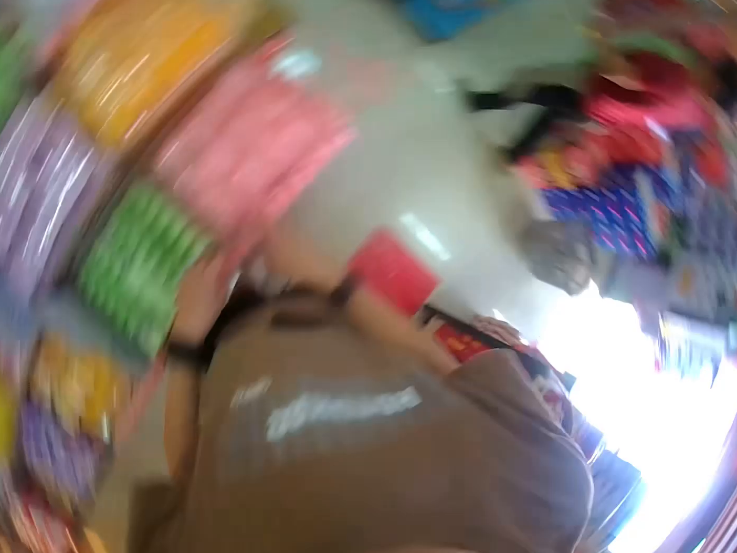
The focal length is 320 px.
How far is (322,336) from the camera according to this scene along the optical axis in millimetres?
421

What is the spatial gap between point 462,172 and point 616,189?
99.2 centimetres

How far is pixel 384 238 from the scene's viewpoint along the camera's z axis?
1.452 m

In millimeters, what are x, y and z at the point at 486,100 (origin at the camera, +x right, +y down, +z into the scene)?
(630, -914, 1426)

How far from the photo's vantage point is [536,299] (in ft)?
8.113

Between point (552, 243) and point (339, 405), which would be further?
point (552, 243)

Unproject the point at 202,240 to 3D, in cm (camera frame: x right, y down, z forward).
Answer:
(-30.4, -6.4, 53.1)

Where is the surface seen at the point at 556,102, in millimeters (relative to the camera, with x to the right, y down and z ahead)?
(904, -811, 1176)

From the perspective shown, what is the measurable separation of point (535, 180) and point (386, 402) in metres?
1.812

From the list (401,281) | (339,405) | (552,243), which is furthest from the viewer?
(552,243)

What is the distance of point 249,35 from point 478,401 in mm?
710

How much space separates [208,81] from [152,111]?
13.3 centimetres

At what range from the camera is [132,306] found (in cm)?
48.5

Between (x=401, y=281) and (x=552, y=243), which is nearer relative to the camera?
(x=401, y=281)

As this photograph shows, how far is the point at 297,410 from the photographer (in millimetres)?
273

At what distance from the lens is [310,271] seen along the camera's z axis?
221.9cm

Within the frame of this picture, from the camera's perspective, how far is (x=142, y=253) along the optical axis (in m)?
0.491

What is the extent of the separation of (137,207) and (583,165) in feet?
6.139

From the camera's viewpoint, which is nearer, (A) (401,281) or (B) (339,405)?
(B) (339,405)

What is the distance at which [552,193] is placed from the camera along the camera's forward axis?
1.676 m

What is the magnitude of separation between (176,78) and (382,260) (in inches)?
45.29

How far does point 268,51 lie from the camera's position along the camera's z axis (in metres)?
0.537

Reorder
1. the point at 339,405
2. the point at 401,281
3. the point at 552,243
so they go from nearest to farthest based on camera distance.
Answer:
the point at 339,405 < the point at 401,281 < the point at 552,243
